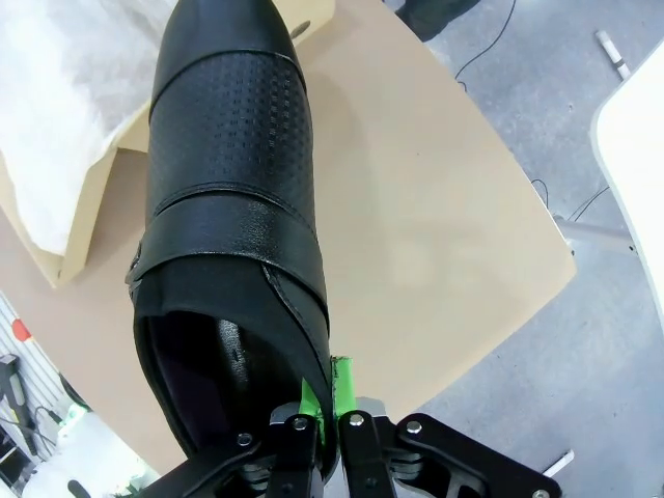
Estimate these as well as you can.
Euclidean the surface at 576,219–the surface at 308,416 (cm) = 150.3
dist the surface at 503,309 to the surface at 159,153 (cm) = 36.9
the surface at 503,309 z-depth (cm) = 38.0
viewer distance to the surface at 159,153 (cm) = 12.9
the surface at 541,221 to the surface at 308,416 depth separation (cm) = 25.8
